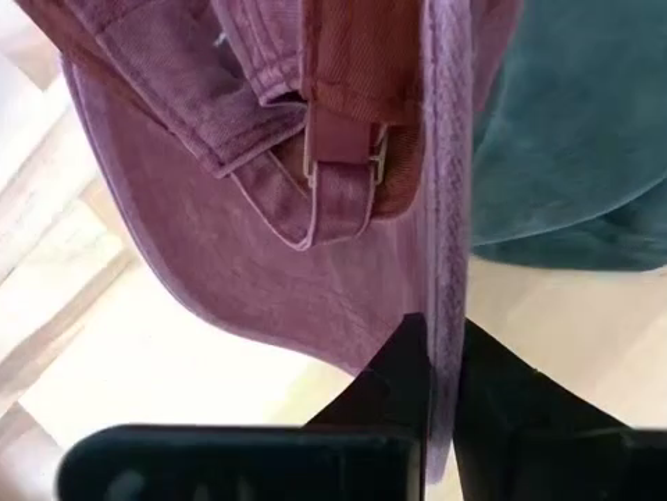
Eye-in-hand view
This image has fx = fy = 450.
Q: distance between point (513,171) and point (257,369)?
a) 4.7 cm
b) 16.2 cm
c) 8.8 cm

b

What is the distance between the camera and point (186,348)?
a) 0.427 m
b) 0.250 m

b

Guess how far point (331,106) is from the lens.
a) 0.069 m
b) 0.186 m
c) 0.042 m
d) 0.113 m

d

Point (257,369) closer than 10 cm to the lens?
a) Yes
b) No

b

